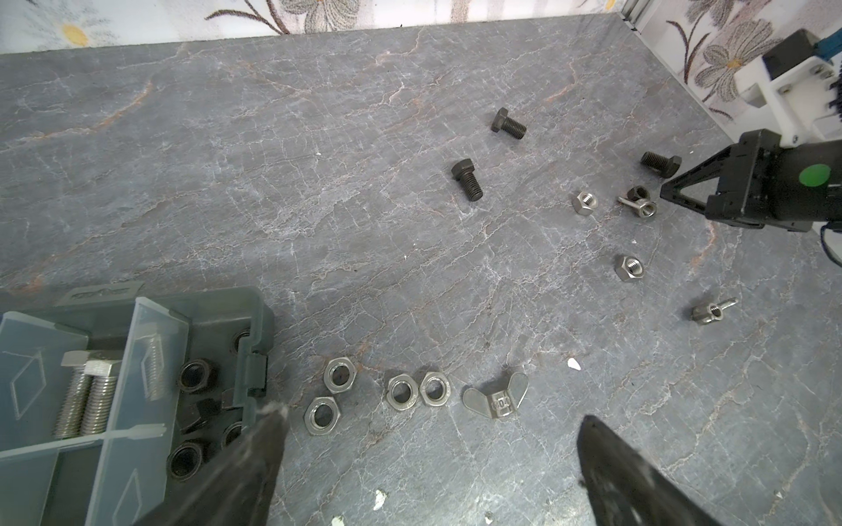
Which side edge of the frame is the silver screw at (x=103, y=369) farthest from: right or left? Answer: right
Using clock directions with 12 straight ahead, is the silver screw at (x=103, y=369) nearer 3 o'clock or 9 o'clock for someone in front of the camera facing it? Answer: 3 o'clock
